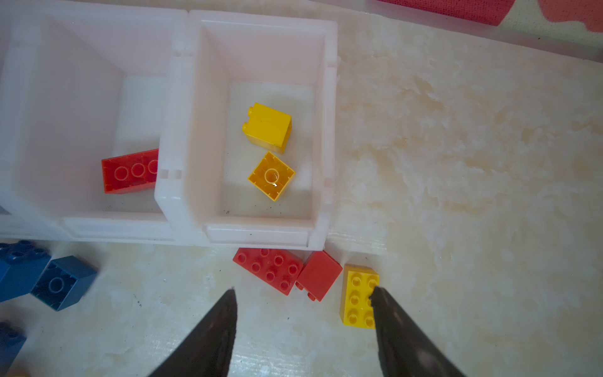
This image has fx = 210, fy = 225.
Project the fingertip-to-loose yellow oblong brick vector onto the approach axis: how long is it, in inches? ~3.1 inches
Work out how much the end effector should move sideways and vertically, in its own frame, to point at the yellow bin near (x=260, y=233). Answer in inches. 1.5 inches to the left, 1.3 inches down
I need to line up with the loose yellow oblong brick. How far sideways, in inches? 2.1 inches to the right
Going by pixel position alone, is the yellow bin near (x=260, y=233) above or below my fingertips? above
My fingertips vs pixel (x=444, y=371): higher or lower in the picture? higher
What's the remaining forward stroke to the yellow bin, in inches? ~3.5 inches
